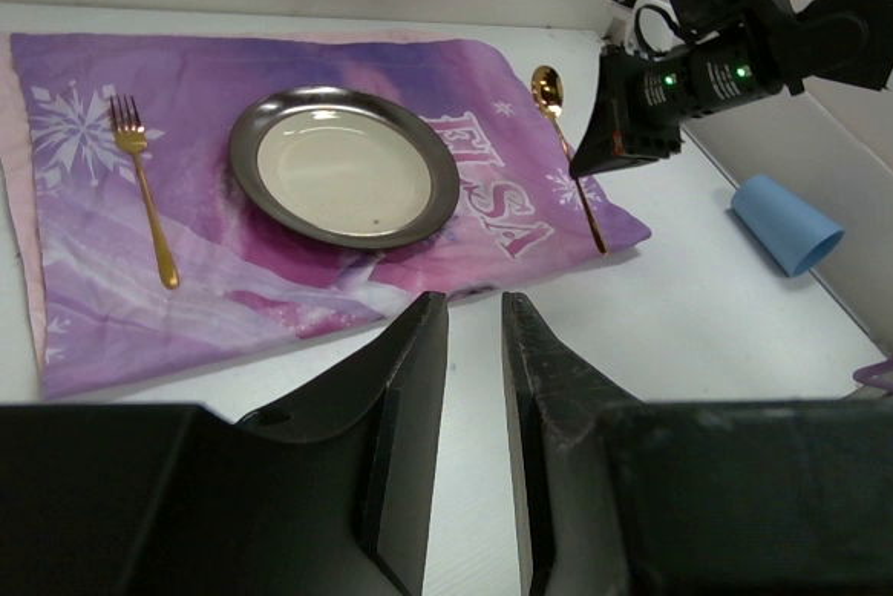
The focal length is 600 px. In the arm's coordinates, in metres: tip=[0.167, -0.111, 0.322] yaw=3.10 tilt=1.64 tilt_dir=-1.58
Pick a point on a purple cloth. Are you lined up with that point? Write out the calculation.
Purple cloth: at (261, 288)
Going straight down, the gripper lands at: (306, 594)
Gap right in the picture ≈ -0.081 m
Gap up in the picture ≈ 0.206 m
Picture right, in the arm's axes = (cos(yaw), sin(yaw)) = (cos(3.10), sin(3.10)) = (-0.999, 0.042)
Picture up, in the arm's axes = (-sin(yaw), cos(yaw)) = (-0.042, -0.999)
Move = gap right × picture right + gap up × picture up = -0.081 × (-0.999, 0.042) + 0.206 × (-0.042, -0.999) = (0.072, -0.209) m
New position = tip + move = (0.167, -0.111) + (0.072, -0.209) = (0.239, -0.320) m
Length of the move = √(0.072² + (-0.209)²) = 0.221 m
Lined up (within 0.02 m)? 0.221 ≥ 0.02, so no
